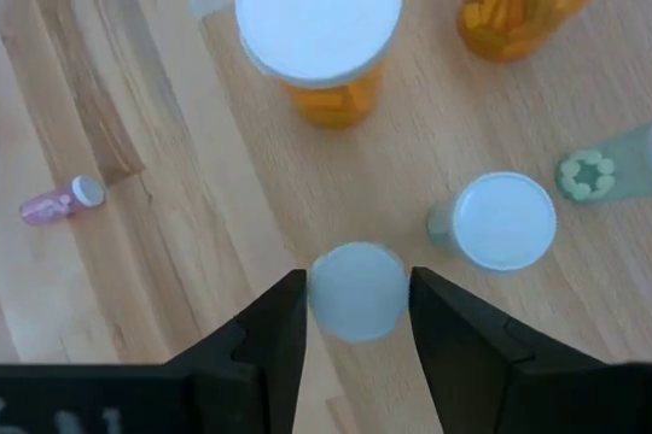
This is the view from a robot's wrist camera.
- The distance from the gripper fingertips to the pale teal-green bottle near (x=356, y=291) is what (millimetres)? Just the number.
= 8
